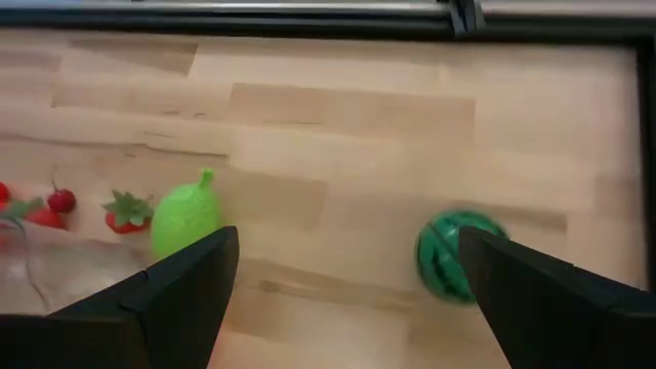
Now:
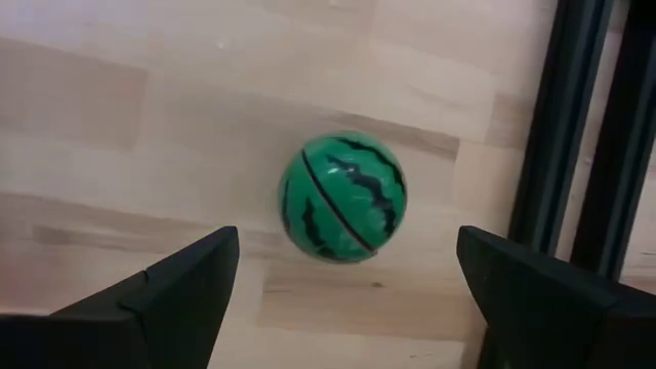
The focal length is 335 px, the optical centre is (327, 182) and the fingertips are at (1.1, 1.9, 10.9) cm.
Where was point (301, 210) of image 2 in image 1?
[430, 255]
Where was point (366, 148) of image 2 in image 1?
[475, 214]
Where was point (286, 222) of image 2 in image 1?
[421, 274]
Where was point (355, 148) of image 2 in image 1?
[466, 214]
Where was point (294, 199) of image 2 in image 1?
[425, 250]
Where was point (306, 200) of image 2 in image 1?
[434, 249]
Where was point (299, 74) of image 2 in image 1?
[426, 175]
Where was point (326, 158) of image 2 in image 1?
[445, 221]
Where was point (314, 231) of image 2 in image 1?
[440, 270]
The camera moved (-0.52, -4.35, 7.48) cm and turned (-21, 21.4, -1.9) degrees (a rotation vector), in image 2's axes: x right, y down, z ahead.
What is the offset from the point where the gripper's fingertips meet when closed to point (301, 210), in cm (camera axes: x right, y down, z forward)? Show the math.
In image 1: (430, 255)
Lens distortion: small
With the camera's turn undone = (430, 255) rotated by (21, -21.4, 1.9) degrees = (300, 130)
Shift in y = 130 - 210 = -80 px
Pixels from centre = 130 - 182 = -52 px
Depth = (focal length · move down - pixels from centre · move ahead) / shift = (335 · (-4.35) - (-52) · 7.48) / (-80) = (-1457.25 - (-388.96)) / (-80) = -1068.29 / (-80) = 13.4 cm
Right of the camera = (x - centre x) · depth / focal length = (301 - 327) · 13.4 / 335 = -1.0 cm
Down from the camera = (y - centre y) · depth / focal length = (210 - 182) · 13.4 / 335 = 1.1 cm
From the fingertips = (right, down, depth) - fingertips = (-1.0, 1.1, 13.4) - (1.1, 1.9, 10.9) = (-2.1, -0.8, 2.5) cm
Between the fingers? no
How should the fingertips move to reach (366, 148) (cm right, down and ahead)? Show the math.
In image 1: (475, 214)
Lens distortion: small
With the camera's turn undone = (475, 214) rotated by (21, -21.4, 1.9) degrees = (343, 93)
Shift in y = 93 - 148 = -55 px
Pixels from centre = 93 - 182 = -89 px
Depth = (focal length · move down - pixels from centre · move ahead) / shift = (335 · (-4.35) - (-89) · 7.48) / (-55) = (-1457.25 - (-665.72)) / (-55) = -791.53 / (-55) = 14.4 cm
Right of the camera = (x - centre x) · depth / focal length = (366 - 327) · 14.4 / 335 = 1.7 cm
Down from the camera = (y - centre y) · depth / focal length = (148 - 182) · 14.4 / 335 = -1.5 cm
From the fingertips = (right, down, depth) - fingertips = (1.7, -1.5, 14.4) - (1.1, 1.9, 10.9) = (0.6, -3.4, 3.5) cm
Between the fingers? no
